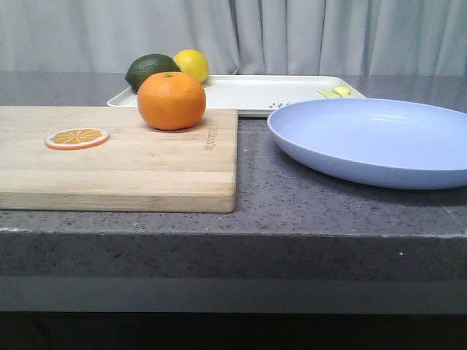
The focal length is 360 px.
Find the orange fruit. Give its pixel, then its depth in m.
(168, 100), 0.362 m
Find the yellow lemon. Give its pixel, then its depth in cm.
(190, 62), 63.9 cm
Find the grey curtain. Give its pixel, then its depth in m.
(235, 37), 0.798 m
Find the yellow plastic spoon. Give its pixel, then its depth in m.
(342, 91), 0.602 m
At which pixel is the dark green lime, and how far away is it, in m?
(144, 66), 0.584 m
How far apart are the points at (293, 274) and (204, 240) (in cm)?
6.8
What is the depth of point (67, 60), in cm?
82.3
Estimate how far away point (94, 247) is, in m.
0.248
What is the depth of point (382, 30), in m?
0.783
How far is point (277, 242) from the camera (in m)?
0.244
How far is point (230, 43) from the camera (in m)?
0.792
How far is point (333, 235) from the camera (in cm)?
24.3
